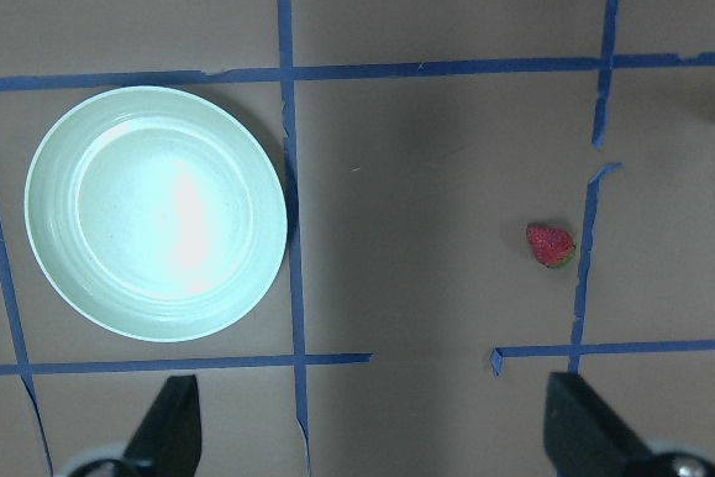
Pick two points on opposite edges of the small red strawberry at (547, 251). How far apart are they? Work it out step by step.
Actual size: about 3.0 cm
Opposite edges: (544, 265), (553, 228)
Apparent size = sqrt((553 - 544)^2 + (265 - 228)^2) = 38 px
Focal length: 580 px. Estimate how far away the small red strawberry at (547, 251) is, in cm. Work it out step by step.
Depth = focal length * actual size / apparent size = 580 * 3.0 / 38 = 45.8 cm
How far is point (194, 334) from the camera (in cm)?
47.0
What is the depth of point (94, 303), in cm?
46.4
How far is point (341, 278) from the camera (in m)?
0.481
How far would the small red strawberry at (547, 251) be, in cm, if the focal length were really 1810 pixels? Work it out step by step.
Depth = focal length * actual size / apparent size = 1810 * 3.0 / 38 = 142.9 cm
